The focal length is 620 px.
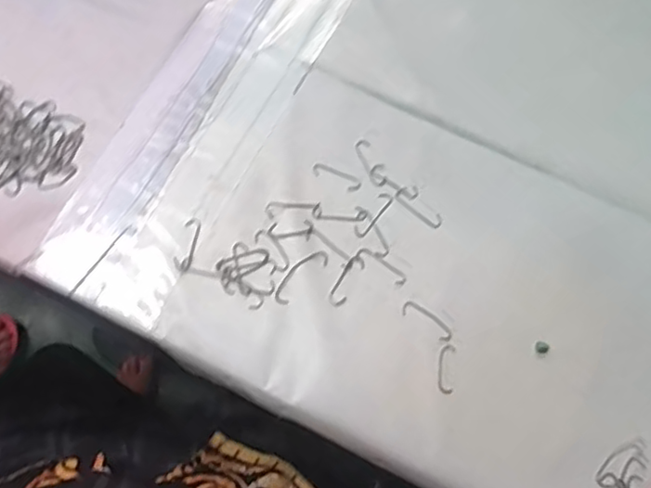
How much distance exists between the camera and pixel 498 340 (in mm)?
462

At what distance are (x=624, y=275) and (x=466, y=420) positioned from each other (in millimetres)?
164

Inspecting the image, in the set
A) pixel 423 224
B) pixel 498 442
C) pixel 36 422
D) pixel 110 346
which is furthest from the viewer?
pixel 110 346

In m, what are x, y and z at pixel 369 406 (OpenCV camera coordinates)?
(0.031, 0.116, 0.441)

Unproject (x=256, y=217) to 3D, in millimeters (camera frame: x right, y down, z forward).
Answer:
(-53, -21, 477)

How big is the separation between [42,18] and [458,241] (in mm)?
398

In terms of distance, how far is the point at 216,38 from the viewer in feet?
1.721

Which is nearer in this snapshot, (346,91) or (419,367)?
(419,367)

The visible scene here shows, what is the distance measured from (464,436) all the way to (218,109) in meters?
0.316

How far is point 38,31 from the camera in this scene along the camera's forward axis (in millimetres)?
518

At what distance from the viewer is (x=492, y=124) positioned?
1.705ft

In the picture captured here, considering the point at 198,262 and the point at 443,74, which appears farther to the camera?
the point at 443,74

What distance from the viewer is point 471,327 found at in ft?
1.519

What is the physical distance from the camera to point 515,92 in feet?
1.753

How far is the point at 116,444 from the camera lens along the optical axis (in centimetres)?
50.5

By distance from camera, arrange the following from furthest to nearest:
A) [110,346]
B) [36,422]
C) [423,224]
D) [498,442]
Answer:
[110,346] → [36,422] → [423,224] → [498,442]

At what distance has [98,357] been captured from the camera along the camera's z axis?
121.6 centimetres

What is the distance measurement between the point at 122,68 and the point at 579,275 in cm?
40.2

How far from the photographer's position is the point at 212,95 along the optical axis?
19.99 inches

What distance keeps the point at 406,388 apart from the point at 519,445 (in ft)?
0.285

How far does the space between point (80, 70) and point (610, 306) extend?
18.22 inches

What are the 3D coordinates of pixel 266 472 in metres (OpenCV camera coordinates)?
(-0.044, 0.172, 0.463)
